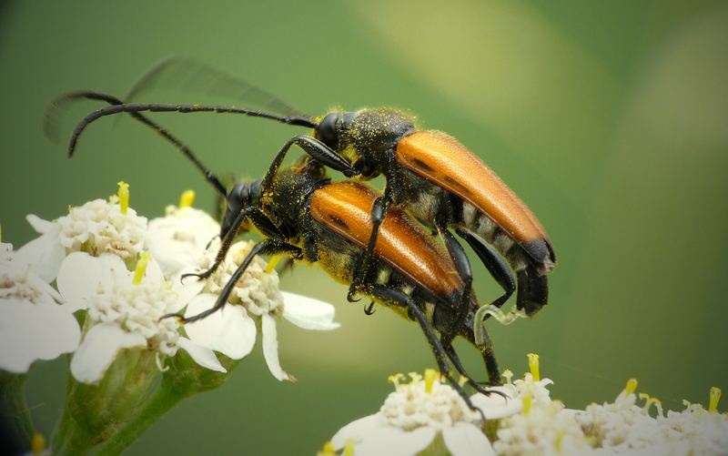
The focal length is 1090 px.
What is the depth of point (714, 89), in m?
0.038
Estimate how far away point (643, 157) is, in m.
0.044
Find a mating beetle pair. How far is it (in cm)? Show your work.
Position in the image: (371, 219)
Edges: (69, 96), (546, 285)
Size in the image = sqrt((546 - 69)**2 + (285 - 96)**2) = 513 px
Physical size ~ 1.5 cm
Depth = focal length * physical size / size in the image = 1090 * 1.5 / 513 = 3.2 cm
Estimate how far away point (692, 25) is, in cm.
3.9
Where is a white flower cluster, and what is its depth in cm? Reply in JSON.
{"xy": [247, 309], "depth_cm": 3.2}
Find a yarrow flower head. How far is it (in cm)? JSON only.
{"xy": [123, 313], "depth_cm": 2.9}
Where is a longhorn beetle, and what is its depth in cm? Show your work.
Position in the image: (407, 176)
Edges: (152, 70), (552, 256)
Size in the image = sqrt((552 - 152)**2 + (256 - 70)**2) = 441 px
Physical size ~ 1.3 cm
Depth = focal length * physical size / size in the image = 1090 * 1.3 / 441 = 3.2 cm
